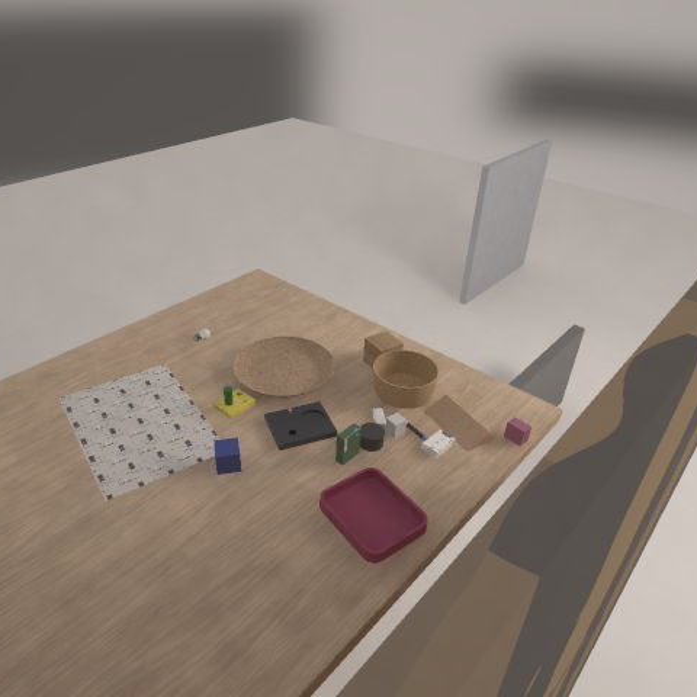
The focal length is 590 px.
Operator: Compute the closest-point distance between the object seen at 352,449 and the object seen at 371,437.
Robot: 1 cm
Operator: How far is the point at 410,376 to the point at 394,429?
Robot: 18 cm
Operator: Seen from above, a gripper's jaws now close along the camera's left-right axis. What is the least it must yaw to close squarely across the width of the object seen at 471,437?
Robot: 33 deg
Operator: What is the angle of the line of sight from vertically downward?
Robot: 56 deg
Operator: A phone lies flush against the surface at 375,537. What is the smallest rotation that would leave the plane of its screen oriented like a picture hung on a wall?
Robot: 90 deg
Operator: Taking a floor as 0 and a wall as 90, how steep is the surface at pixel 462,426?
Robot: 26 deg
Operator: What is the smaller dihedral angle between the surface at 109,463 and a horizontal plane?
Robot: 0 deg
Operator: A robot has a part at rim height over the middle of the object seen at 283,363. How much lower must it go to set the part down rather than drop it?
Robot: 2 cm
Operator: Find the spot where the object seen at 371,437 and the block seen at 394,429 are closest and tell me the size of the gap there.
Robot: 2 cm
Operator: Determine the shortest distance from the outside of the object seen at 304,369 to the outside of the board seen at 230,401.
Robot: 1 cm
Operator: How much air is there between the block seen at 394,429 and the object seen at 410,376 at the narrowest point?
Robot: 4 cm
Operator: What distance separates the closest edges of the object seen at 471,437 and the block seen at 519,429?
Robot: 3 cm
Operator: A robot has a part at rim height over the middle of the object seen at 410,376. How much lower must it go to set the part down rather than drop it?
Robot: 5 cm
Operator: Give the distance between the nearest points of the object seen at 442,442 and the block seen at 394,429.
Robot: 4 cm
